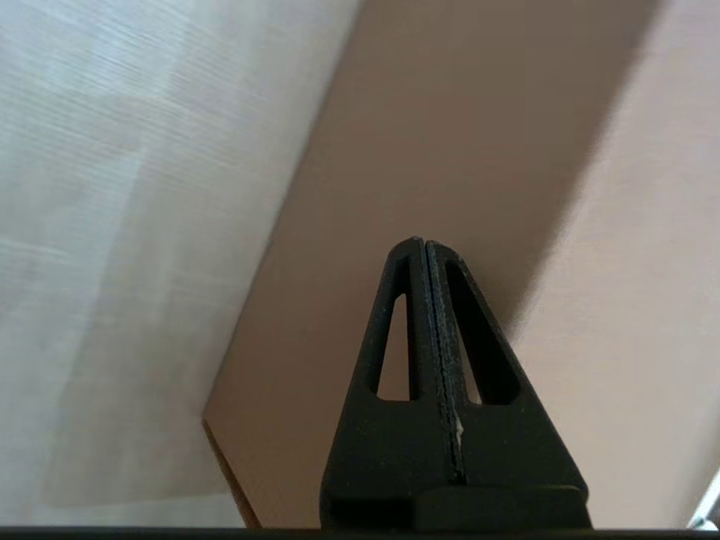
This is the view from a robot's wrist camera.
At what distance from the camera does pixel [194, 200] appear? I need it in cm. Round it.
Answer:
22 cm
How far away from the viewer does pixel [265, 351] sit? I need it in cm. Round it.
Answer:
23 cm
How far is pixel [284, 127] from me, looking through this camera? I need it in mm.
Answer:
236 mm
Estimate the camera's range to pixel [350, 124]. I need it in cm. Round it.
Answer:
22 cm
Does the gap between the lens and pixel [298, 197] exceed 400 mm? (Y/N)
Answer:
N
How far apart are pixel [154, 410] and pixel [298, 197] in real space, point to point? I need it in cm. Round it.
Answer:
13 cm
